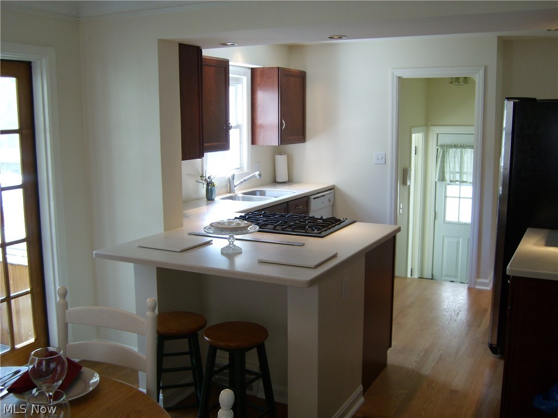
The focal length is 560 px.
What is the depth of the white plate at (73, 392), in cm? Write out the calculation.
Opposite edges: (23, 400), (95, 371)
Actual size: about 25.8 cm
Size in pixels = sqrt((95 - 23)^2 + (400 - 371)^2) = 78 px
Distance = focal length * actual size / size in pixels = 560 * 25.8 / 78 = 185.2 cm
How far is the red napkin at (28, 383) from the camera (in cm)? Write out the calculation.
Opposite edges: (7, 390), (81, 368)
Actual size: about 25.8 cm
Size in pixels = sqrt((81 - 7)^2 + (390 - 368)^2) = 77 px
Distance = focal length * actual size / size in pixels = 560 * 25.8 / 77 = 187.6 cm
